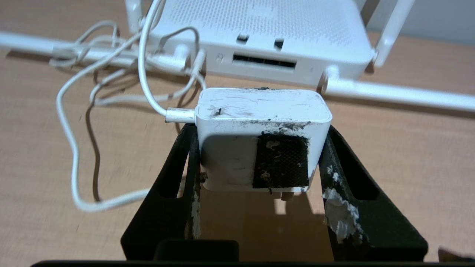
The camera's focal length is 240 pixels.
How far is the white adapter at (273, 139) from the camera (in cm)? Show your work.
Real size ≈ 5.5 cm
Edges: (198, 138), (324, 140)
Apparent size = √((324 - 198)² + (140 - 138)²) = 126 px
Depth = focal length · real size / apparent size = 240 · 5.5 / 126 = 10.5 cm
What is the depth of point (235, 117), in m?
0.099
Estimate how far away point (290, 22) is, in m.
0.217
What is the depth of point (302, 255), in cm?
15.1
